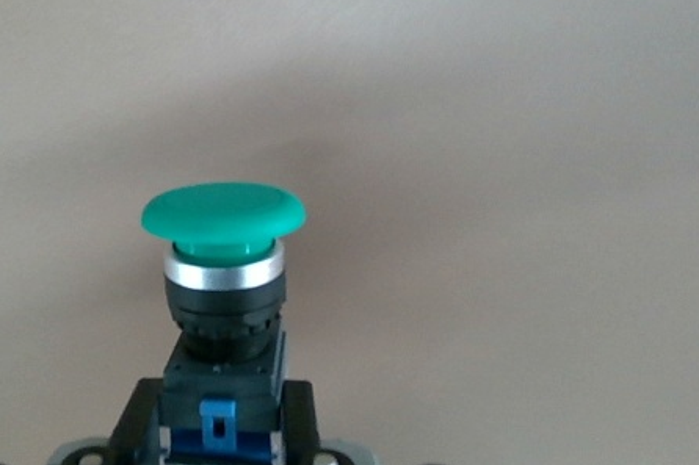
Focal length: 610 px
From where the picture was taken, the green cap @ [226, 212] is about 13.9 cm away.
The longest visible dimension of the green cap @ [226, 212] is 3.7 cm.
